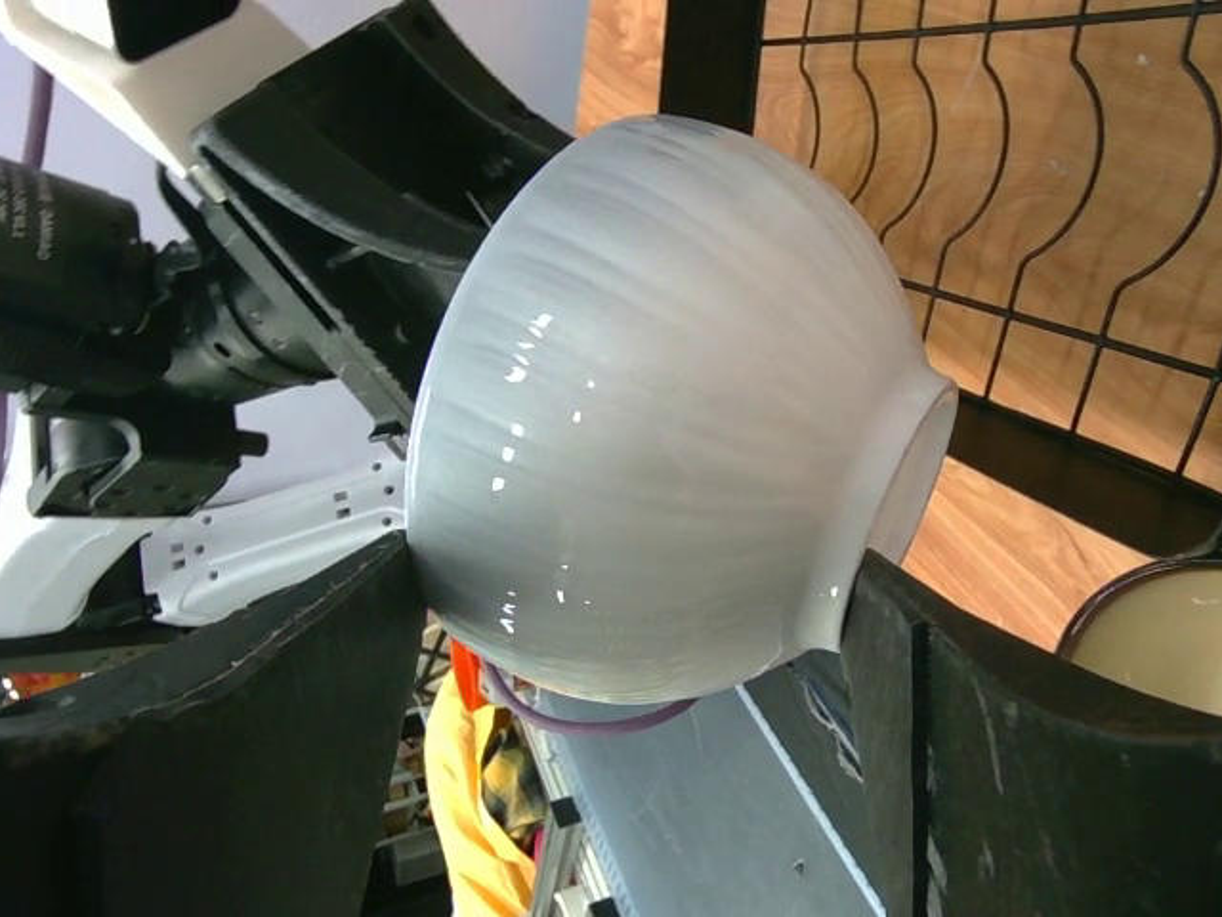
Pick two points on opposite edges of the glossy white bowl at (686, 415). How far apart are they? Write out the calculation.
Real span ≈ 9.5 cm
Edge pixels: (569, 694), (789, 160)
Span in the image = √((789 − 569)² + (694 − 160)²) = 578 px
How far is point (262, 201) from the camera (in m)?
0.183
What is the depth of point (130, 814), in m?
0.066
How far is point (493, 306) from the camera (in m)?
0.121
